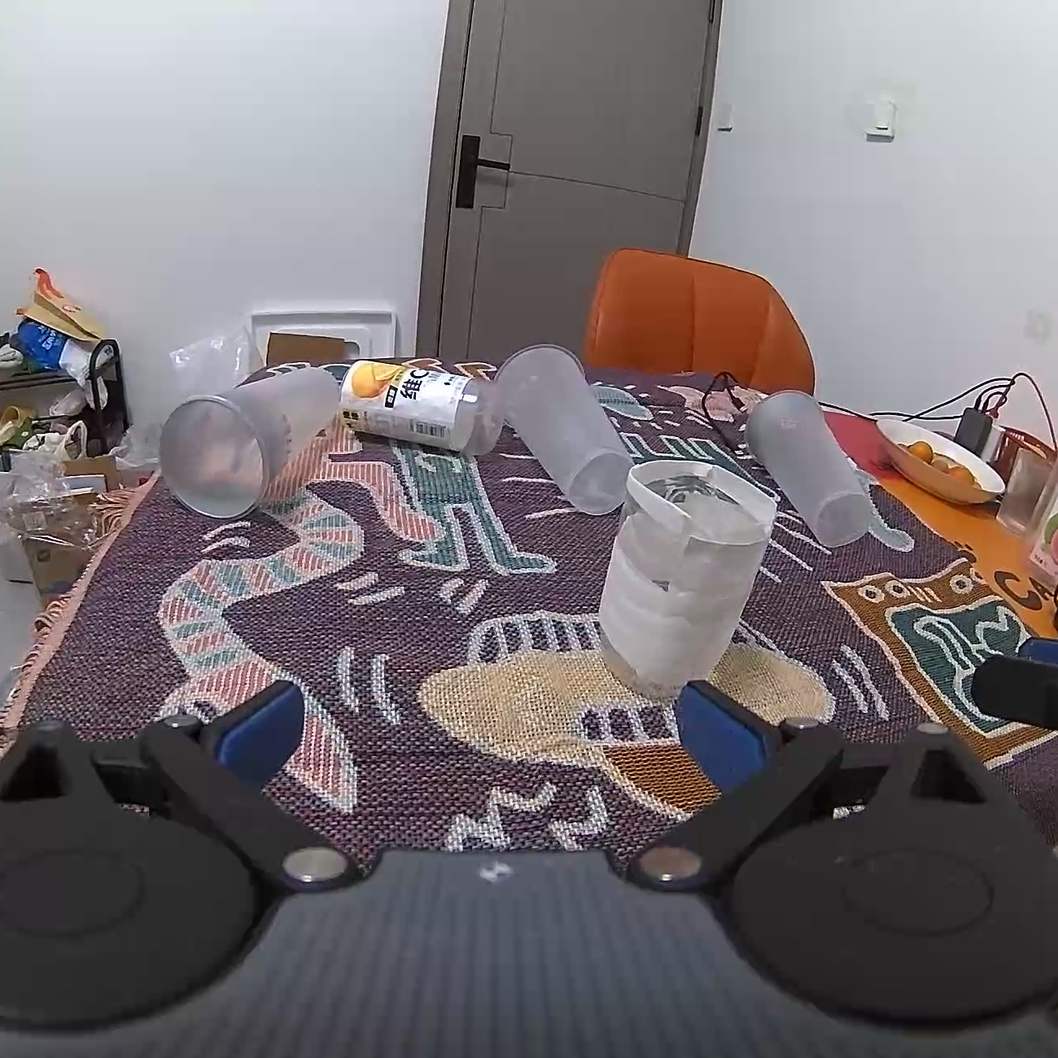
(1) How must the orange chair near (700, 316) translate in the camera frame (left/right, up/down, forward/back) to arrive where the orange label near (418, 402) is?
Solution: 43.5 centimetres to the left, 30.7 centimetres down, 55.2 centimetres back
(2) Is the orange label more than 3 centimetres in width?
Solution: yes
